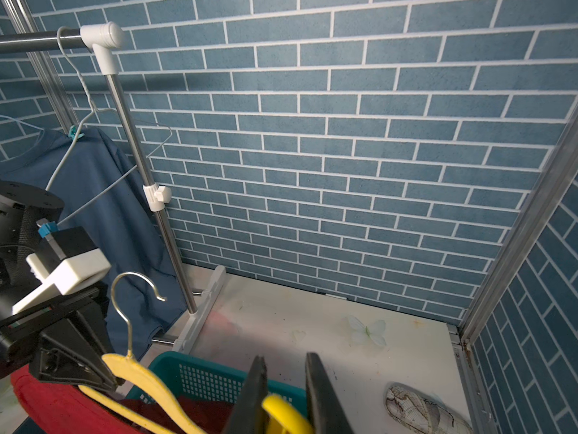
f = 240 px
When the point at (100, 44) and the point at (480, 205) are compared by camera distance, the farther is the point at (480, 205).
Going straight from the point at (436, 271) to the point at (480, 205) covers 0.192 m.
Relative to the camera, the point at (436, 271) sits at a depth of 0.644 m.
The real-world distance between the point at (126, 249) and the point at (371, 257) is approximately 0.703 m.
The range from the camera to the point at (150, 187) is 0.469 m.
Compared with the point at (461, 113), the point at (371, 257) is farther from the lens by 0.214 m.
